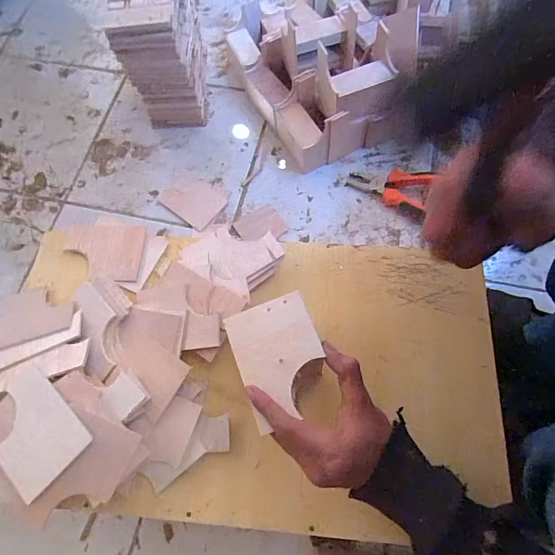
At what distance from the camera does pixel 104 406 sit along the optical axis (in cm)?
36.6

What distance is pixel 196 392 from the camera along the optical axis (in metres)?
0.404

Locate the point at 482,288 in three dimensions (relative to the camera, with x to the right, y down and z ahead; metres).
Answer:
(0.229, 0.012, 0.436)

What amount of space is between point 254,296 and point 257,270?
30 mm

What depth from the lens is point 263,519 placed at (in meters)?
0.367

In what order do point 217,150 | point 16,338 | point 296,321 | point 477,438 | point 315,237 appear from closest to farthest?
1. point 296,321
2. point 477,438
3. point 16,338
4. point 315,237
5. point 217,150

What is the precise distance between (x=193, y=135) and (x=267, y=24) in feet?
0.781

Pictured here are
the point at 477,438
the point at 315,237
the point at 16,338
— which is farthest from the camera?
the point at 315,237

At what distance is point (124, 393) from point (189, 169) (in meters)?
0.427

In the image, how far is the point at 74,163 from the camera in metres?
0.697

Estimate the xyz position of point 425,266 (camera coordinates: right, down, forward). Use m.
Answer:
(0.172, -0.012, 0.452)

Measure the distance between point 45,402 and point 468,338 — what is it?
425 mm

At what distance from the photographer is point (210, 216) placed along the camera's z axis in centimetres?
64.7

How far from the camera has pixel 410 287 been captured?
0.442m

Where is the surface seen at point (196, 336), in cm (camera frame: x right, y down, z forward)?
(-8.4, 6.1, 40.6)

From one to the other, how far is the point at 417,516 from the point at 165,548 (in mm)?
328

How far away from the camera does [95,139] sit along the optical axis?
71.4 cm

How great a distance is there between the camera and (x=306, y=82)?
0.614 meters

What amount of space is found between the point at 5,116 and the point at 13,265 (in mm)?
317

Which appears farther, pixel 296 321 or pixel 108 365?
pixel 108 365

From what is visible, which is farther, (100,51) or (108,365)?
(100,51)

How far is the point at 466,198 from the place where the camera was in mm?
612

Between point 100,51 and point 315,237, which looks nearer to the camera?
point 315,237
